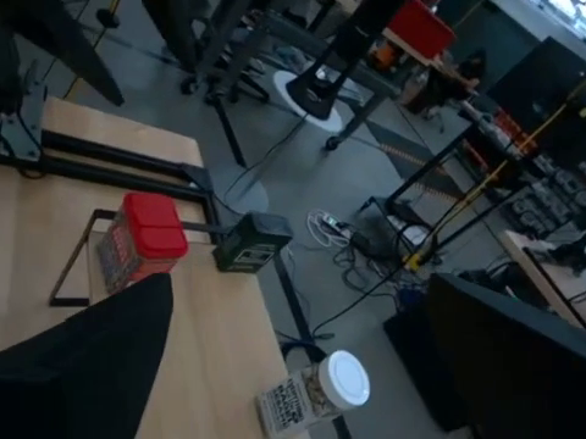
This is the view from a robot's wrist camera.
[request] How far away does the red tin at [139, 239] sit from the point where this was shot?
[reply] 0.32 m
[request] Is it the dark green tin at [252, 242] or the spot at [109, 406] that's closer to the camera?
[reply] the spot at [109, 406]
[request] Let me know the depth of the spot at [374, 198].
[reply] 2.98 m
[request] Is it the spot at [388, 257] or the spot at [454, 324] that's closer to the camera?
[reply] the spot at [454, 324]
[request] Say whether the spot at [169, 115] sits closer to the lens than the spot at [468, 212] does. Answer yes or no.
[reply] yes
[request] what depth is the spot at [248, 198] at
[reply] 2.15 m
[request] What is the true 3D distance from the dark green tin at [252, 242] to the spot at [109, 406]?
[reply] 0.36 m
